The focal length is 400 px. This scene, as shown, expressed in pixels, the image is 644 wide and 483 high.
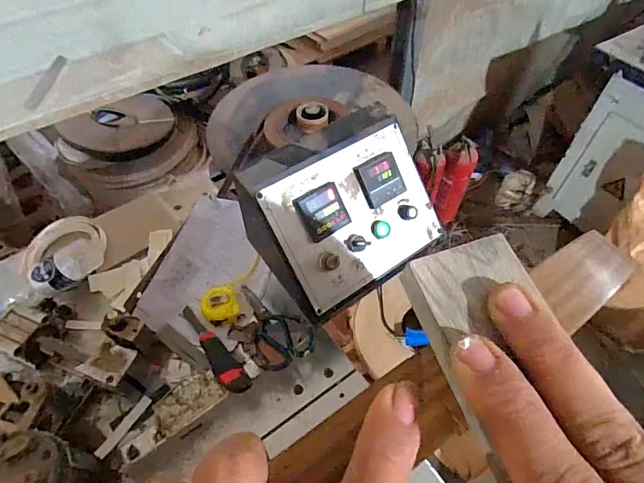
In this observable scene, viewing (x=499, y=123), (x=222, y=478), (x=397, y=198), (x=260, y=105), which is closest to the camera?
(x=222, y=478)

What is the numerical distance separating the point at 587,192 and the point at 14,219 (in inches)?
87.55

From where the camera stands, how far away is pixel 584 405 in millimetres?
123

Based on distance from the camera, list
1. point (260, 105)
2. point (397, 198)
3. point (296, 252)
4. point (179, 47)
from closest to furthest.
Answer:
point (296, 252) < point (397, 198) < point (179, 47) < point (260, 105)

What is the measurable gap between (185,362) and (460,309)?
0.675 meters

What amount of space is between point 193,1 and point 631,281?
1.520 m

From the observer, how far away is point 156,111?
1582 mm

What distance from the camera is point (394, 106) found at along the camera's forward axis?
45.69 inches

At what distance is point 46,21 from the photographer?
0.814 metres

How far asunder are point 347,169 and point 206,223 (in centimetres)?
33.8

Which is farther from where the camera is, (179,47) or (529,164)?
(529,164)

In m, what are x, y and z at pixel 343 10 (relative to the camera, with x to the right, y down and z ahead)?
(0.061, -0.655, 1.138)

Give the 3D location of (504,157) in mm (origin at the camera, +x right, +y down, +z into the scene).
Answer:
(976, -452, 2155)

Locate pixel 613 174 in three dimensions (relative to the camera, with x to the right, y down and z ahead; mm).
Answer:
(1089, -250, 1502)

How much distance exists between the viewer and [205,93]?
5.636 ft

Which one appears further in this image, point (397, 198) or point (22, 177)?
point (22, 177)

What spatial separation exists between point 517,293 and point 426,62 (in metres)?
1.500

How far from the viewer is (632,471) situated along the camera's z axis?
0.114 m

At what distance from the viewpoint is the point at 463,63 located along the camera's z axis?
5.277 feet

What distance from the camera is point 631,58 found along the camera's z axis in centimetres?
126.1

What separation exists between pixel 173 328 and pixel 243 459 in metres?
0.693

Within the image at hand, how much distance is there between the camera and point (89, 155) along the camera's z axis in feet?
5.062

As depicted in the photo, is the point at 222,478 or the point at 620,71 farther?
the point at 620,71
